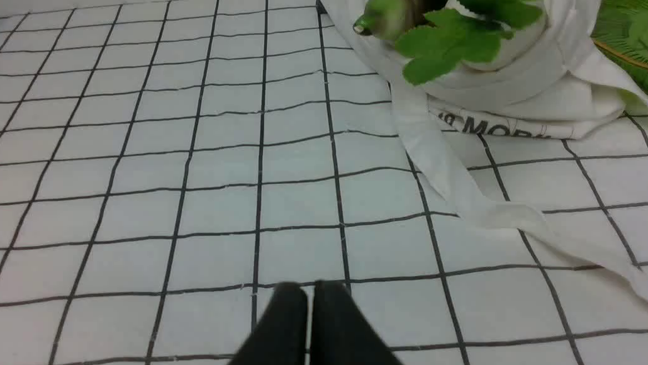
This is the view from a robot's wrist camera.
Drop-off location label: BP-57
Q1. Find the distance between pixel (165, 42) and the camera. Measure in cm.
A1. 47.4

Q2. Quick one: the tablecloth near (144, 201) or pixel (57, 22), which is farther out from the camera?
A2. pixel (57, 22)

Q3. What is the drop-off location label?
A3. The drop-off location label is BP-57.

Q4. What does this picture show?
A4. A dark gripper points over a white surface with a black grid pattern, with a bundle of white cloth and green leaves at the upper right.

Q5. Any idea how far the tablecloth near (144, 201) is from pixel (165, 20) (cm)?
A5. 23.6

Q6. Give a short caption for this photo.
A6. Gripper over a black-and-white checked surface

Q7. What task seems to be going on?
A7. Unclear; perhaps reaching toward a cloth-wrapped plant

